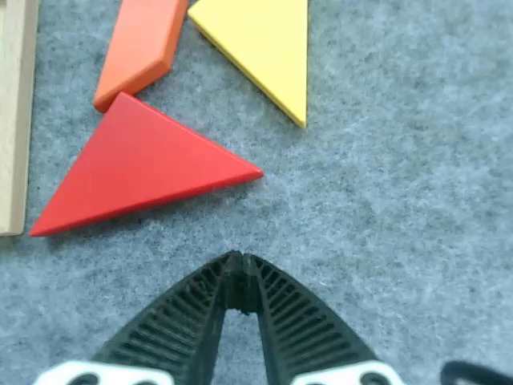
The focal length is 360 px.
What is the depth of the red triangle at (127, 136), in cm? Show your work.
True size ≈ 4.7 cm
Edges: (117, 97), (147, 207)
Size in pixels = sqrt((147 - 117)^2 + (207 - 97)^2) = 114 px
Depth = focal length * true size / size in pixels = 360 * 4.7 / 114 = 14.8 cm
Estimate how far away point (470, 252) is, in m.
0.129
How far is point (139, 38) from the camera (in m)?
0.149
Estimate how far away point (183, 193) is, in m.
0.134
